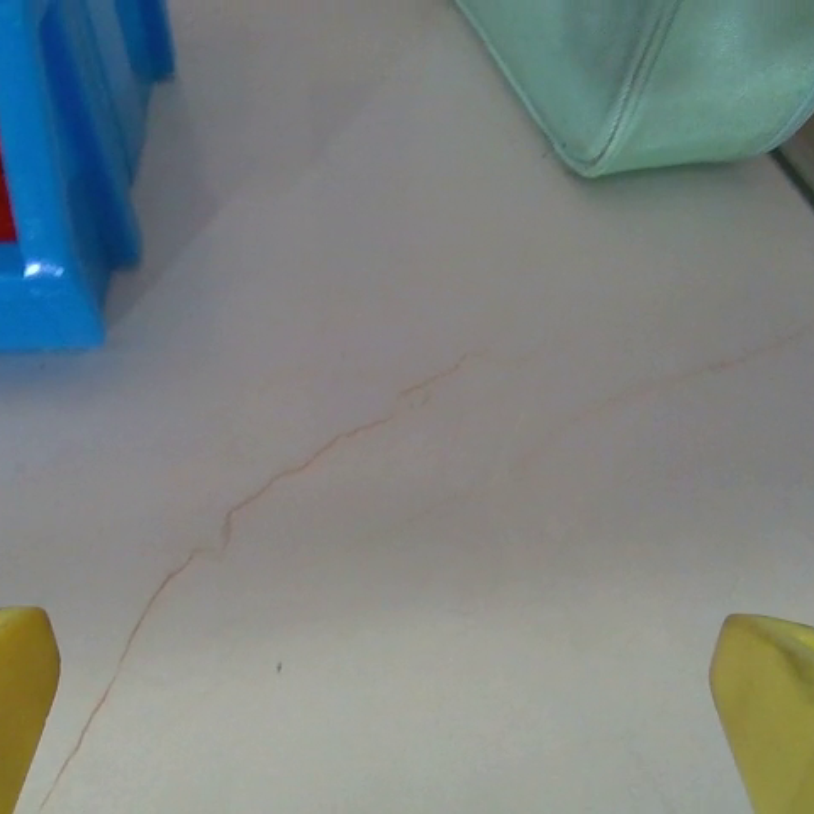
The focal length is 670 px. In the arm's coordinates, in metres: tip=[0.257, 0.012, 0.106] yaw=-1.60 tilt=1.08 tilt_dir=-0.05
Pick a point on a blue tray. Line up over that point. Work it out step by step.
Blue tray: at (70, 68)
Going straight down, the gripper lands at: (364, 745)
Error right in the picture ≈ -0.094 m
Error up in the picture ≈ 0.165 m
Picture right, in the arm's axes = (cos(yaw), sin(yaw)) = (cos(-1.60), sin(-1.60)) = (-0.029, -1.000)
Picture up, in the arm's axes = (-sin(yaw), cos(yaw)) = (1.000, -0.029)
Move = error right × picture right + error up × picture up = -0.094 × (-0.029, -1.000) + 0.165 × (1.000, -0.029) = (0.168, 0.089) m
Target = tip + move = (0.257, 0.012) + (0.168, 0.089) = (0.425, 0.101) m
Distance to move = √(0.168² + 0.089²) = 0.190 m
Already lined up (within 0.02 m)? 0.190 ≥ 0.02, so no
